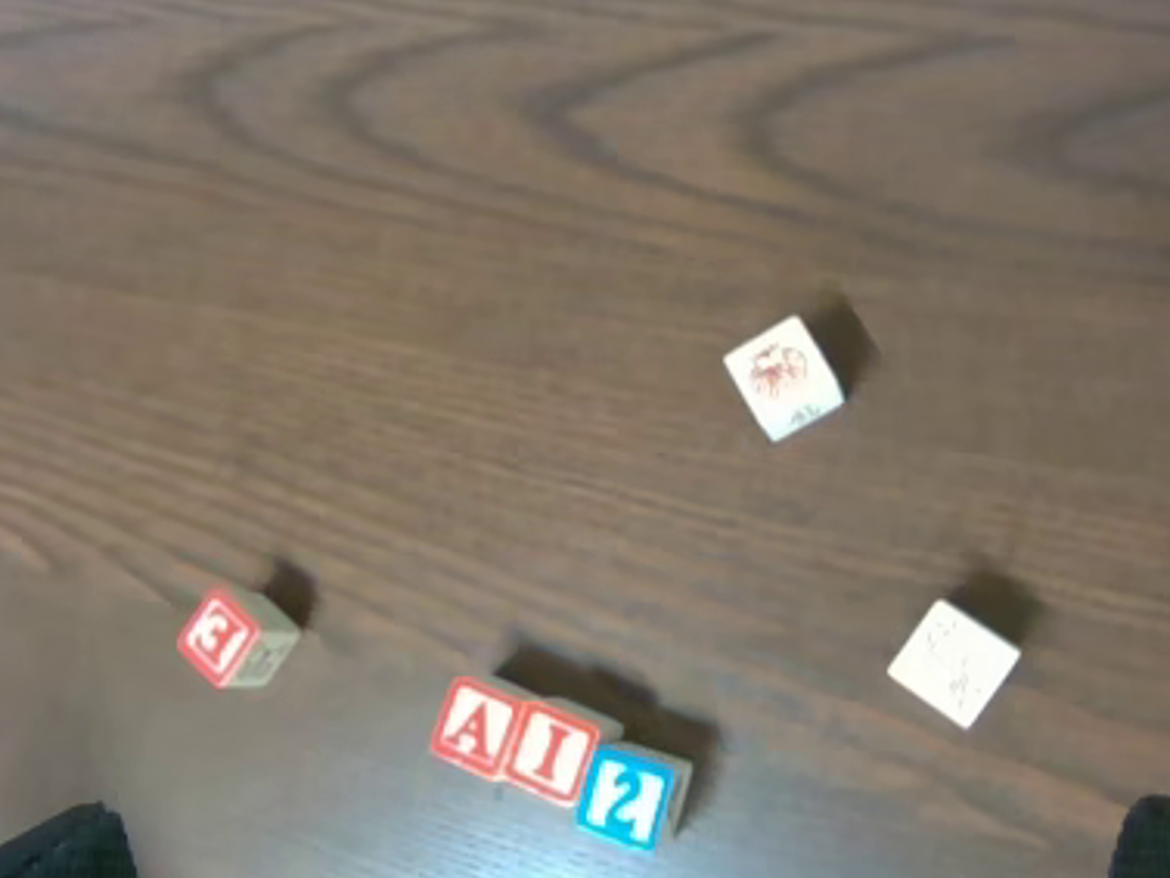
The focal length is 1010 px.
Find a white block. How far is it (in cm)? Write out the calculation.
Pixel: (951, 665)
Opposite edges: (914, 635), (993, 691)
Size in the image = sqrt((993 - 914)^2 + (691 - 635)^2) = 97 px
Actual size ≈ 2.9 cm
Distance from the camera = focal length * actual size / size in the image = 1010 * 2.9 / 97 = 30.2 cm
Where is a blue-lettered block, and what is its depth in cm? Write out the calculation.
Pixel: (634, 792)
Opposite edges: (617, 842), (648, 751)
Size in the image = sqrt((648 - 617)^2 + (842 - 751)^2) = 96 px
Actual size ≈ 3.3 cm
Distance from the camera = focal length * actual size / size in the image = 1010 * 3.3 / 96 = 34.7 cm
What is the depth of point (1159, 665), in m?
0.328
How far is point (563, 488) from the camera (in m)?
0.404
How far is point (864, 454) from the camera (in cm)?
36.8
